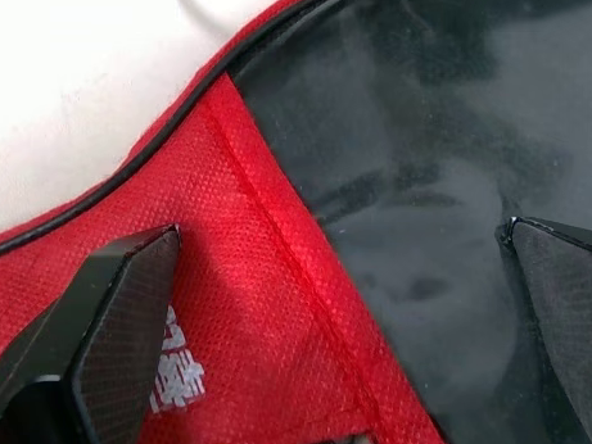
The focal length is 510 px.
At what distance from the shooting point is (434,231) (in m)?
0.104

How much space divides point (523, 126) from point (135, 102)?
0.300 ft

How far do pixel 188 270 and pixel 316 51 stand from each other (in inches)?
2.25

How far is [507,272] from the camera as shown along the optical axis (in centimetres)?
10.0

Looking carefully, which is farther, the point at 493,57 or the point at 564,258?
the point at 493,57

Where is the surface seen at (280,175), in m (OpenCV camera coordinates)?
(-0.003, -0.010, 0.107)

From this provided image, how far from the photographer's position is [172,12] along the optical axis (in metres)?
0.132

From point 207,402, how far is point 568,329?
0.208 feet

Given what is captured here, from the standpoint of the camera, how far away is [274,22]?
0.364ft

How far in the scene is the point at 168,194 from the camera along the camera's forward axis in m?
0.107

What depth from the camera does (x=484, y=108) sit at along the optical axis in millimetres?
115

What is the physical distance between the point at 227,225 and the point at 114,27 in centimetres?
6.9

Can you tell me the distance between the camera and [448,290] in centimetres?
10.0

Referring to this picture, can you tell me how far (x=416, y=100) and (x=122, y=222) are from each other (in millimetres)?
70

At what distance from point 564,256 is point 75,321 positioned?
0.250 feet

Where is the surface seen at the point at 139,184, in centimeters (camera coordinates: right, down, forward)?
(-3.5, -0.8, 11.1)

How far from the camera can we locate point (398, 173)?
0.355 ft

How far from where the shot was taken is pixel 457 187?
107 mm

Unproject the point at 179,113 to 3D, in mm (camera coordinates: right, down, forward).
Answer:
(-27, -25, 116)

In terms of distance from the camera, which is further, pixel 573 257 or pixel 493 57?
pixel 493 57
